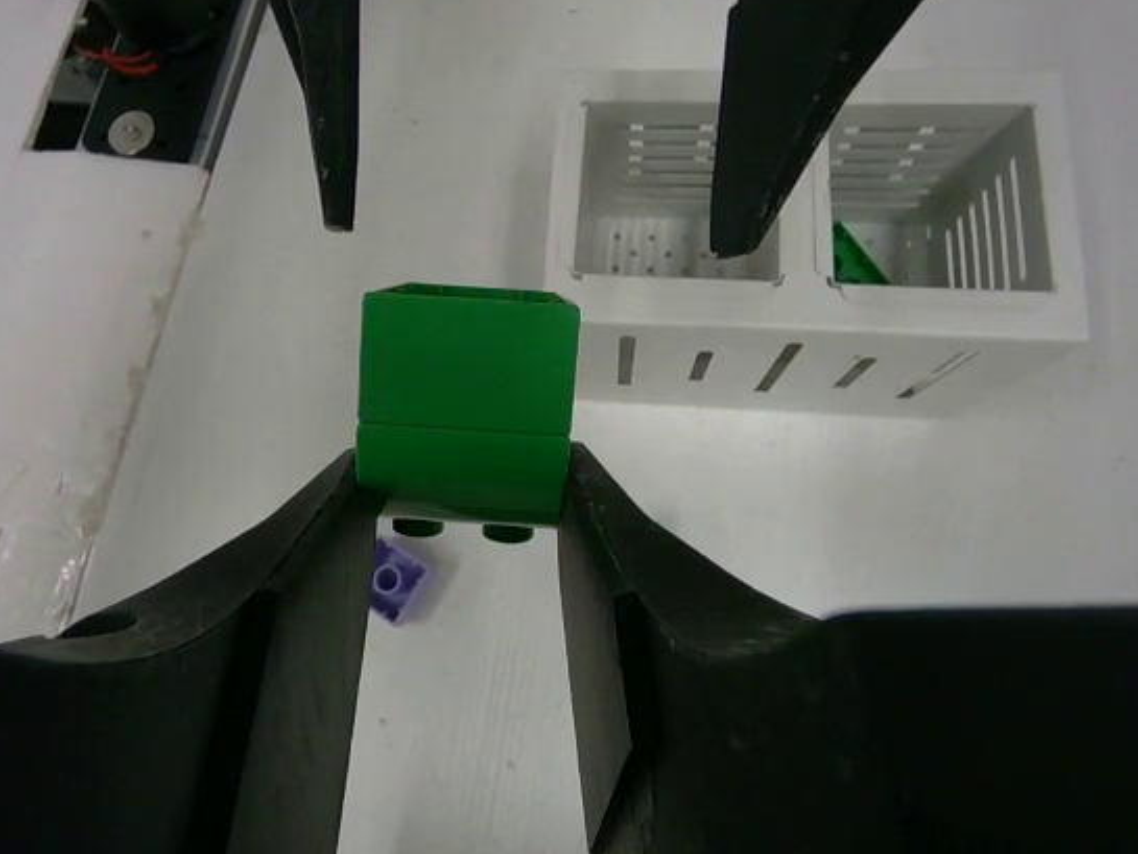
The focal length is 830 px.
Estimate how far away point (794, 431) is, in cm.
40.7
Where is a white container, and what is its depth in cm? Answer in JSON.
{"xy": [944, 172], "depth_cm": 35.2}
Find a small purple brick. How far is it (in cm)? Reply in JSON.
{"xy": [397, 575], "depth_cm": 39.1}
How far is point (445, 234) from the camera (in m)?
0.461
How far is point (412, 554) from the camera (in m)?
0.413
